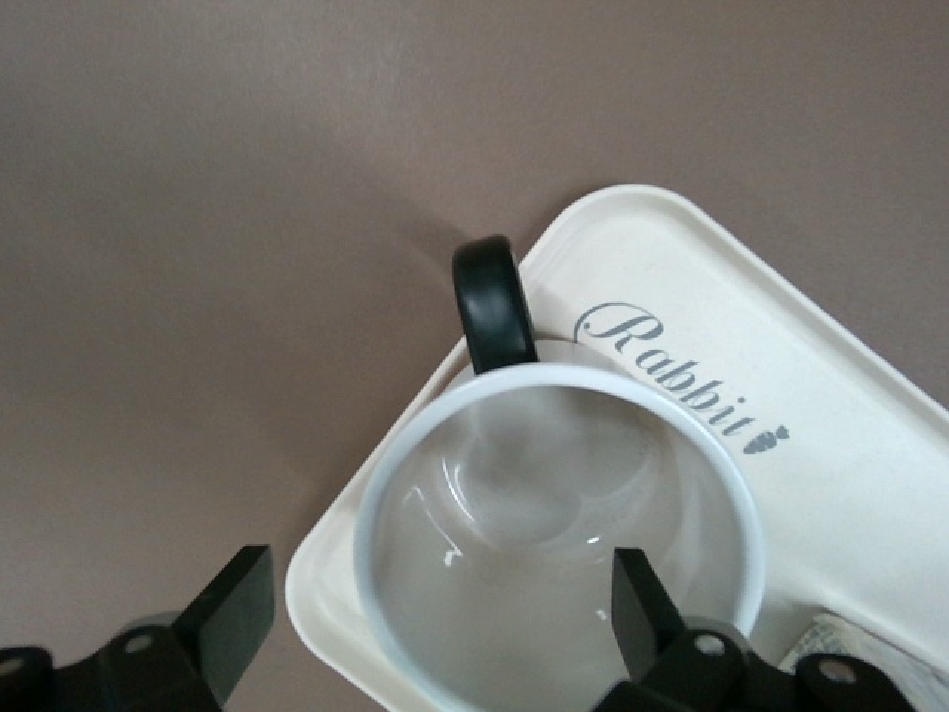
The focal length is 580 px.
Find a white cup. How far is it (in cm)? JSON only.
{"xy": [549, 460], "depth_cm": 21.5}
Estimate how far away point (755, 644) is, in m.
0.223
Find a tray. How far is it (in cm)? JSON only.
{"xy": [633, 275], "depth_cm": 20.3}
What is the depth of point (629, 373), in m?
0.206
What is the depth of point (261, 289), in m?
0.219
